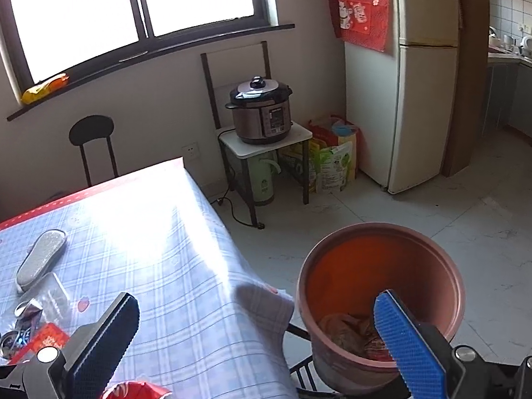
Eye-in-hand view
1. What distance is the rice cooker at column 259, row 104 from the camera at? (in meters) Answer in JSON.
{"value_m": 1.185}
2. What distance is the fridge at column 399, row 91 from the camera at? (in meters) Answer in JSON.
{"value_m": 1.185}
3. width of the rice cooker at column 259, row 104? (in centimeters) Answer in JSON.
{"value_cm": 26.5}
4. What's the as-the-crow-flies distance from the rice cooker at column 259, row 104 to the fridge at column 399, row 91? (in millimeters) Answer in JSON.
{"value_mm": 673}
